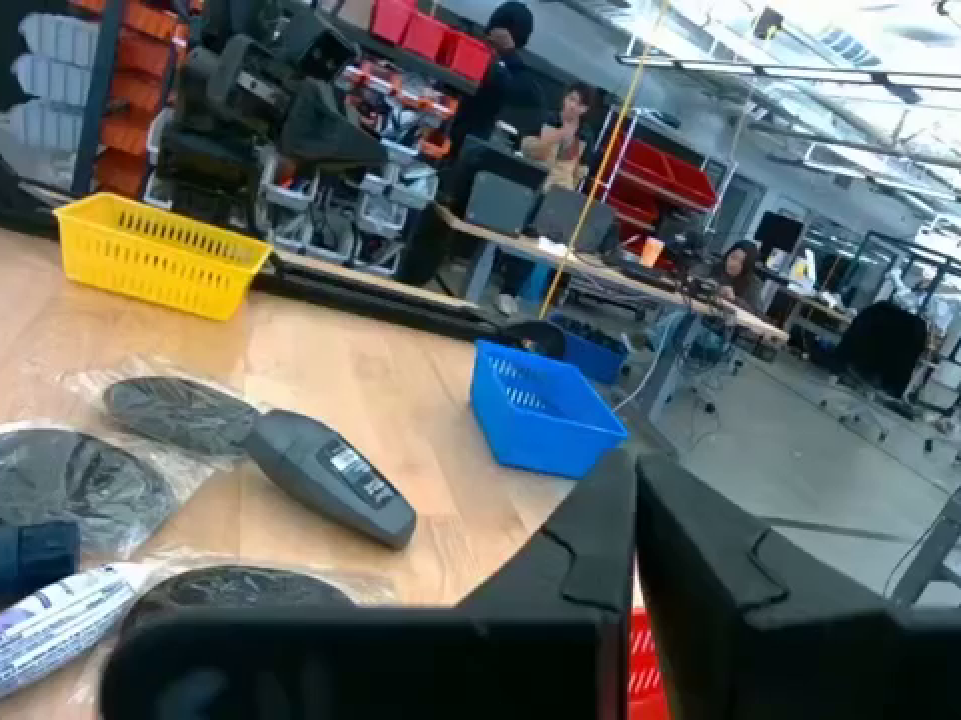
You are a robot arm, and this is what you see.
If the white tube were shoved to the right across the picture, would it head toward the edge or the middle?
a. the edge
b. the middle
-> b
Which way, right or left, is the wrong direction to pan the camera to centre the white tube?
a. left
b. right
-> b
